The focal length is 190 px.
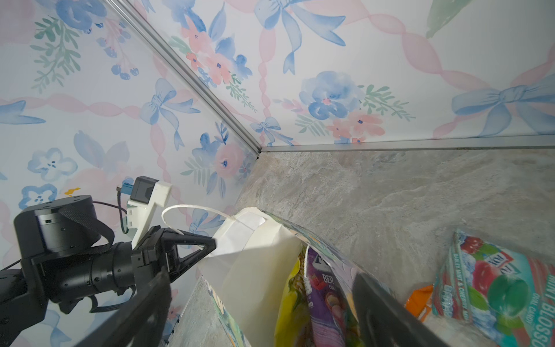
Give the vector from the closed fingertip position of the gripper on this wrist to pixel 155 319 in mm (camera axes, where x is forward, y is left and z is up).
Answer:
(-25, 37, 2)

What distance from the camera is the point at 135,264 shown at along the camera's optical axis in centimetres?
24.9

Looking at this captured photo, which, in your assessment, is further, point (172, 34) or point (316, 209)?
point (172, 34)

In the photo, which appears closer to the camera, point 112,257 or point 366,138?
point 112,257

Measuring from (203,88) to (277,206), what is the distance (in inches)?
18.00

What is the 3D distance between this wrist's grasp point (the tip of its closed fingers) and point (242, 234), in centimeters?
21.9

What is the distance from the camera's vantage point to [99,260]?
26.1cm

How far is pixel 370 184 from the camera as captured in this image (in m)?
0.459

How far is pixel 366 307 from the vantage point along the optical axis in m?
0.084

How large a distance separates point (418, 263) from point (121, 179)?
70.7 centimetres

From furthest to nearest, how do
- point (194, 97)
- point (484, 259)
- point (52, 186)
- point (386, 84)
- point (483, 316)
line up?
1. point (194, 97)
2. point (52, 186)
3. point (386, 84)
4. point (484, 259)
5. point (483, 316)

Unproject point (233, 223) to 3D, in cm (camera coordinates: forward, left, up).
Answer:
(31.5, 4.7, -7.6)

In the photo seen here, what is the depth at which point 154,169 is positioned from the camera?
60.1cm

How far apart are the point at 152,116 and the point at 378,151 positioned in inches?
25.46

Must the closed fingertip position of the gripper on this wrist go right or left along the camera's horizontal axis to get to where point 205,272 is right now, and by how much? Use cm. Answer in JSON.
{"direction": "left", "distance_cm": 8.5}

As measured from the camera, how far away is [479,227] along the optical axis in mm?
315

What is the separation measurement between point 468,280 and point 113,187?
74.3cm

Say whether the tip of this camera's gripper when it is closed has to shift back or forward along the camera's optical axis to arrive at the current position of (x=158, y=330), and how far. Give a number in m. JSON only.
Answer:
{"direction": "back", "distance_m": 0.022}

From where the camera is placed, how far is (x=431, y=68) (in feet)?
1.111

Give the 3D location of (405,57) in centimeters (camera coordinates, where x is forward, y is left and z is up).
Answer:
(34.3, -25.3, 19.3)

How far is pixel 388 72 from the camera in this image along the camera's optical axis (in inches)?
14.79

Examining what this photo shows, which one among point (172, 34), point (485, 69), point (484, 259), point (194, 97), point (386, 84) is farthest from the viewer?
point (194, 97)

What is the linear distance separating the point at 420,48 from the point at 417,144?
0.199 meters

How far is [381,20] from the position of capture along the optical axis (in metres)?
0.317

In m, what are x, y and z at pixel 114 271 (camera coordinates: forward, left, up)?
(0.258, 0.196, -0.121)

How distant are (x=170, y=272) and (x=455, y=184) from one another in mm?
512

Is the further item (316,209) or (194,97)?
(194,97)
